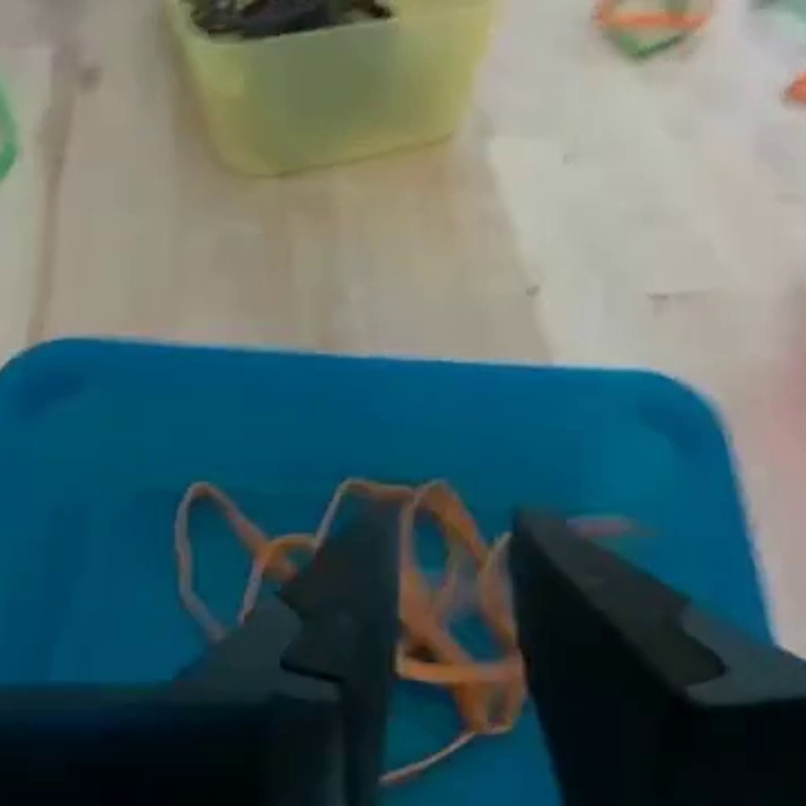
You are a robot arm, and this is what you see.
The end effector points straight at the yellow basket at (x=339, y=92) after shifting 0.032 meters left and 0.071 meters up.
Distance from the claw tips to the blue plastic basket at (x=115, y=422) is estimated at 0.134 meters.
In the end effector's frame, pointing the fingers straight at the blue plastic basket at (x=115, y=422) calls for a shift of 0.090 meters left and 0.021 meters down.
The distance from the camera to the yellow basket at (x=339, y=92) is 0.288 meters.
